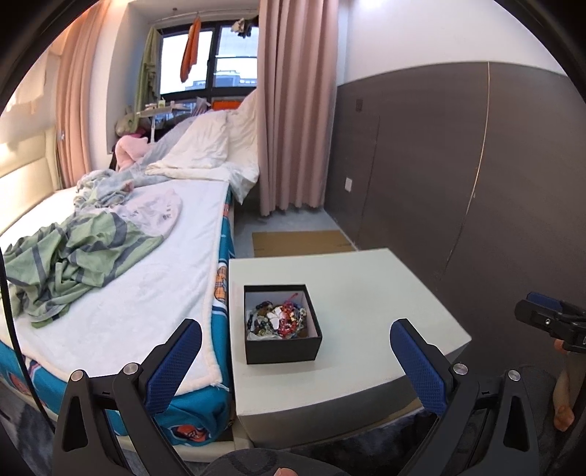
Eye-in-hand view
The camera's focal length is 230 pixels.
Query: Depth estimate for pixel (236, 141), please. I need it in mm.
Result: 1608
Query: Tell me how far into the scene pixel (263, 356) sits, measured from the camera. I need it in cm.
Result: 28.7
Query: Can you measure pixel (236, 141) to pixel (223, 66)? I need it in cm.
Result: 144.6
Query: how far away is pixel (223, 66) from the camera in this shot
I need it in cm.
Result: 190.3
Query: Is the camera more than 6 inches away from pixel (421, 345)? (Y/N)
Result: N
